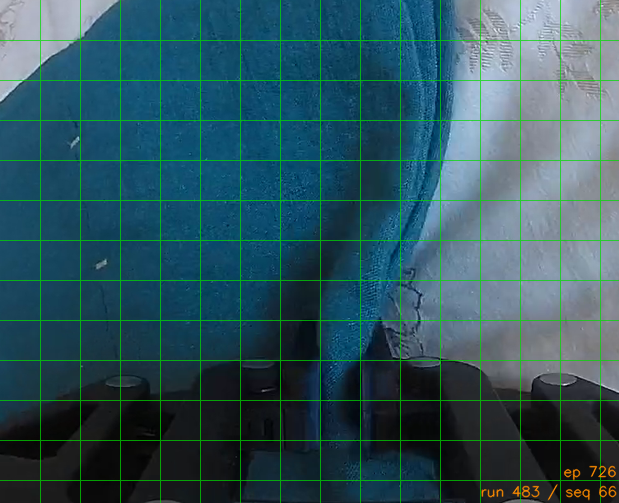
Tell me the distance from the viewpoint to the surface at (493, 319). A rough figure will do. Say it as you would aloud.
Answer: One hundred eighteen millimetres
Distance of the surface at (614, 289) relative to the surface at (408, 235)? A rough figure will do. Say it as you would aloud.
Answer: Forty-two millimetres
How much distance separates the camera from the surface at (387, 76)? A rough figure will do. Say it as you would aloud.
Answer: One hundred twenty-three millimetres
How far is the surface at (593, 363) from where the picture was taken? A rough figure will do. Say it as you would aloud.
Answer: One hundred three millimetres
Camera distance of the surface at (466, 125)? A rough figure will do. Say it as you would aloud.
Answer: One hundred twenty-two millimetres
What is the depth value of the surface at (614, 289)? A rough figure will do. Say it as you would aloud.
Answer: One hundred one millimetres
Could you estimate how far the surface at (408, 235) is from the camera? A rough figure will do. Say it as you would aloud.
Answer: One hundred twenty millimetres
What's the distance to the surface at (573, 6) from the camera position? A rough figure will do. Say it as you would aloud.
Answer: One hundred eight millimetres
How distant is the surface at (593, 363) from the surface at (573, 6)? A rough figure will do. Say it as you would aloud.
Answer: Seventy-one millimetres
